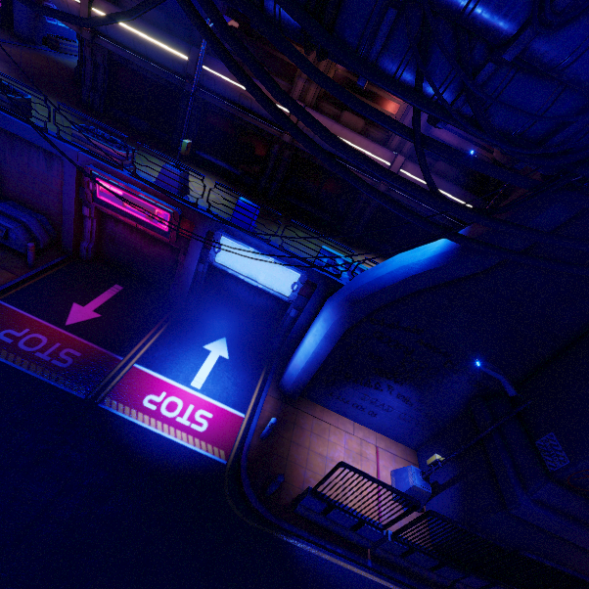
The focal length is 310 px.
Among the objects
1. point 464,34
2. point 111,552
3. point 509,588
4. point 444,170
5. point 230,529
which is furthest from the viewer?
point 444,170

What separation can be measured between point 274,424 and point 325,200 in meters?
11.6

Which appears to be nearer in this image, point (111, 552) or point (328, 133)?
point (328, 133)

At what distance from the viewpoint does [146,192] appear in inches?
450

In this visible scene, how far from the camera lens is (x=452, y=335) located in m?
10.2

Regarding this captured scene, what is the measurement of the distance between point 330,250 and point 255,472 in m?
8.11

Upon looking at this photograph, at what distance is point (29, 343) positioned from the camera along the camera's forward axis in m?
10.1

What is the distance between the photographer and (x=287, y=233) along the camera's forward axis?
14156 millimetres

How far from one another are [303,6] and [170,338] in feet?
37.2

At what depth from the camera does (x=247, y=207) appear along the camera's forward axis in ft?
39.2

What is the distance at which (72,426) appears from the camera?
8.92 m

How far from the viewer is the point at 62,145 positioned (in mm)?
11065

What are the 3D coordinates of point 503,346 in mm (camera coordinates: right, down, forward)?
(6657, 1658, 10084)

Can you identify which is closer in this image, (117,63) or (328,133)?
(328,133)

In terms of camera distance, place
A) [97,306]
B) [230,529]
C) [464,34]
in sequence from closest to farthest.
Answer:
[464,34], [230,529], [97,306]

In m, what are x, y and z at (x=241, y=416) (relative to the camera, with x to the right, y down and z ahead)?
(-1.93, 4.38, 11.37)

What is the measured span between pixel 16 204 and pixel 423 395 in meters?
17.8

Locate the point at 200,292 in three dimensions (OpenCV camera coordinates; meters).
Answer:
(-4.24, -0.12, 14.01)

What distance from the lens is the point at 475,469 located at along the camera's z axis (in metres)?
10.2

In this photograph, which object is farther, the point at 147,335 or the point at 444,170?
the point at 444,170

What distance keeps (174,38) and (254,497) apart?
18097 mm

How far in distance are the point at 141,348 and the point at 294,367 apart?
5.82 meters

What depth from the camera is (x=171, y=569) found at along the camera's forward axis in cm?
756
